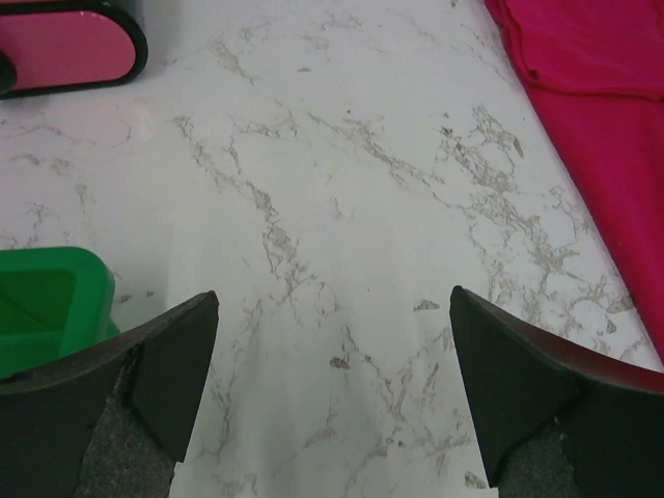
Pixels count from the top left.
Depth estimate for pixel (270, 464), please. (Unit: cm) 19.0 centimetres.
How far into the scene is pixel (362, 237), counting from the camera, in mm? 261 millimetres.
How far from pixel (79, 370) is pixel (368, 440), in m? 0.153 metres.
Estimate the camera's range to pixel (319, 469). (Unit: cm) 19.0 centimetres.
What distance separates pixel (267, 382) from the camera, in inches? 8.2 inches.
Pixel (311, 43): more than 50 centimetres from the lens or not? Nope.
